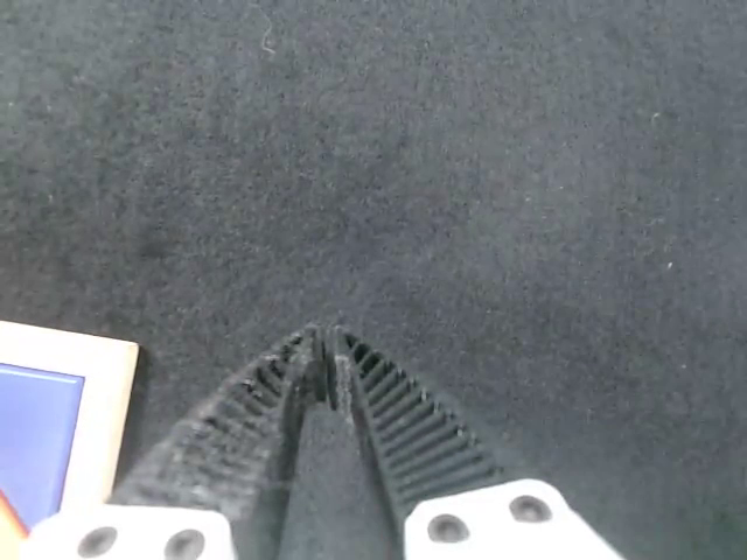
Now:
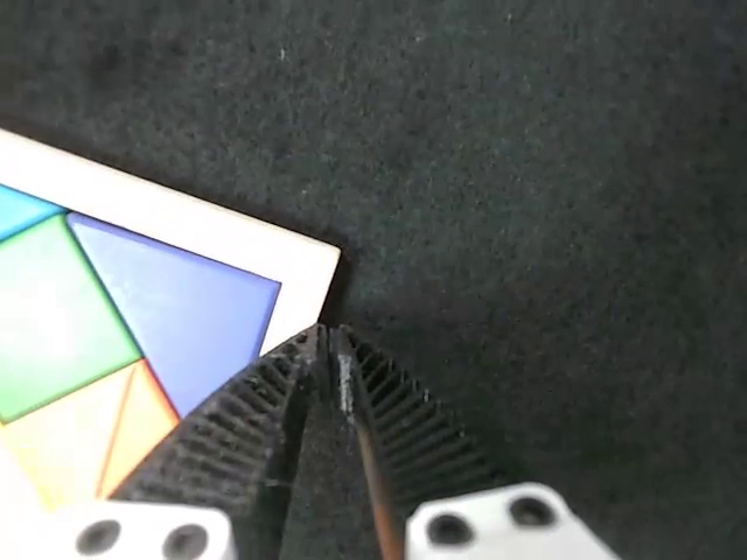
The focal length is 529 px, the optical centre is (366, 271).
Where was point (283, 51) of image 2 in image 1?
[51, 195]
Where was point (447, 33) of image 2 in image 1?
[168, 156]
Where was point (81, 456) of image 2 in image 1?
out of view
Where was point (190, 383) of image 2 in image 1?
[15, 466]
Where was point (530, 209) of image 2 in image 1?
[262, 262]
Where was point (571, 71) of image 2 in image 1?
[263, 161]
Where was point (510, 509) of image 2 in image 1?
on the gripper
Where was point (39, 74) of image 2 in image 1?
out of view
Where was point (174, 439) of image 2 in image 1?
on the gripper
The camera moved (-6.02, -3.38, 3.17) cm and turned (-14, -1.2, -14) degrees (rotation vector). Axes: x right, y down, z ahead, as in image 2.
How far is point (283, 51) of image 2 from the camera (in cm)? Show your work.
Match in image 1: (51, 195)
Lens distortion: small
With the camera's turn undone = (51, 195) rotated by (14, 1.2, 14) degrees = (85, -23)
Disparity in x = 85 - 283 = -198 px
Pixels from centre = 85 - 366 = -281 px
Depth = (focal length × move right - pixels from centre × move ahead) / disparity = (529 × (-6.02) - (-281) × 3.17) / (-198) = (-3184.58 - (-890.77)) / (-198) = -2293.81 / (-198) = 11.6 cm
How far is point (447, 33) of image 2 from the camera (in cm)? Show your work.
Match in image 1: (168, 156)
Lens distortion: small
With the camera's turn undone = (168, 156) rotated by (14, 1.2, 14) degrees = (215, -37)
Disparity in x = 215 - 447 = -232 px
Pixels from centre = 215 - 366 = -151 px
Depth = (focal length × move right - pixels from centre × move ahead) / disparity = (529 × (-6.02) - (-151) × 3.17) / (-232) = (-3184.58 - (-478.67)) / (-232) = -2705.91 / (-232) = 11.7 cm
